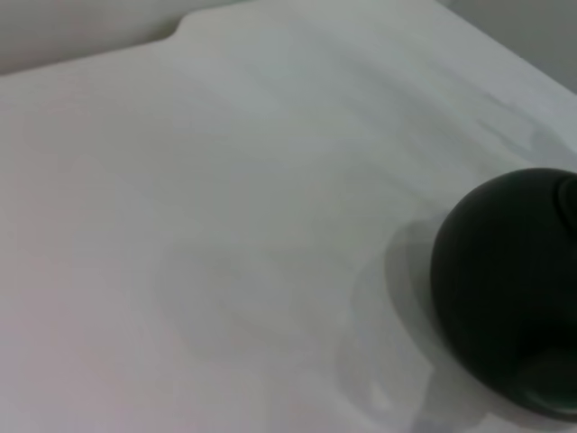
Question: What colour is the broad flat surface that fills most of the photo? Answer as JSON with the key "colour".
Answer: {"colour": "white"}

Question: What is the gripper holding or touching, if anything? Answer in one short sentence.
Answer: The gripper can't be seen holding or touching anything in this view.

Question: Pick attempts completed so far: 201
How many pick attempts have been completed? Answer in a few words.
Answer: 201 pick attempts

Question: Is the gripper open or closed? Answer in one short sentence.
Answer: It can't be told from this photo, as no gripper jaws are clearly in view.

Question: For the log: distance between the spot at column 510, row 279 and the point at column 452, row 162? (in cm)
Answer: around 16.9 cm

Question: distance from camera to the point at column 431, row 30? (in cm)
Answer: around 54.6 cm

